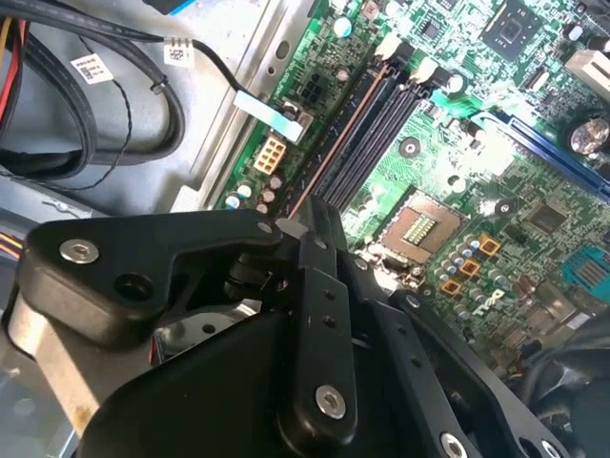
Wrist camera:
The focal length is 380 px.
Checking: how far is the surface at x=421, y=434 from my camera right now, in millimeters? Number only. 64
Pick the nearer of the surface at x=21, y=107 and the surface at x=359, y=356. surface at x=359, y=356
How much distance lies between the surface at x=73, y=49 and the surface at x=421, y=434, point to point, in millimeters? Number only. 226
